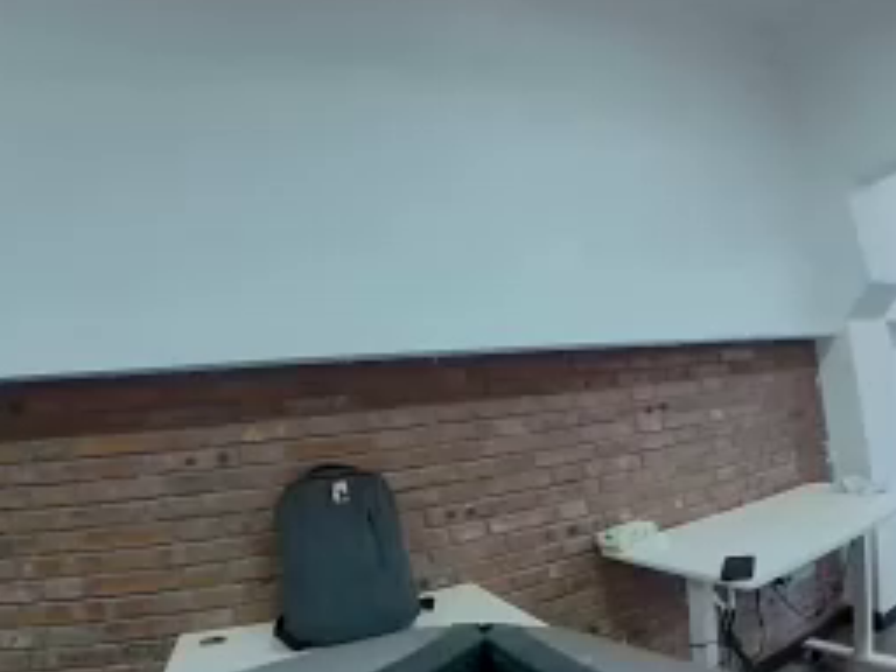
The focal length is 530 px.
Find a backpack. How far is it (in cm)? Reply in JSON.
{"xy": [344, 565], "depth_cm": 110.0}
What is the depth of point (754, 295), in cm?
187.7
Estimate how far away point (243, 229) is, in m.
1.208
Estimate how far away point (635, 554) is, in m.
1.468
